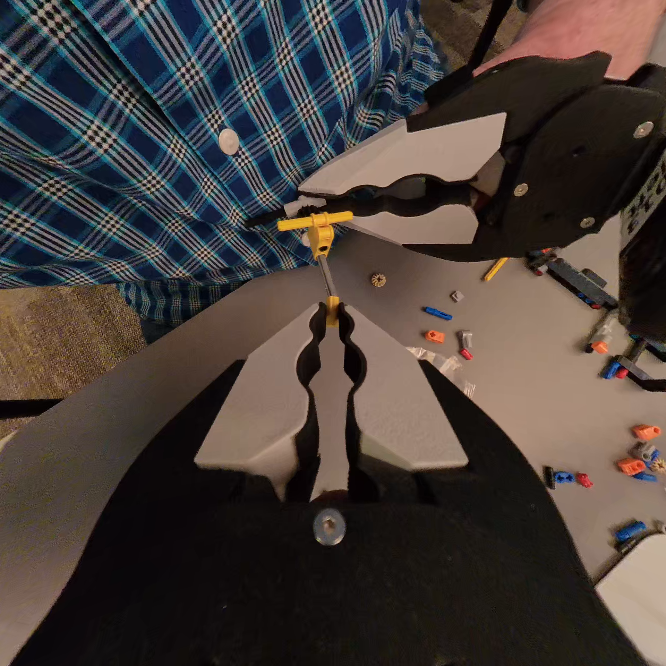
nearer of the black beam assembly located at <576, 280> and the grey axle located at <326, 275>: grey axle
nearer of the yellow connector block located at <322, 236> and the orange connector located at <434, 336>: yellow connector block
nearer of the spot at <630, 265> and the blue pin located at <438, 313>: spot at <630, 265>
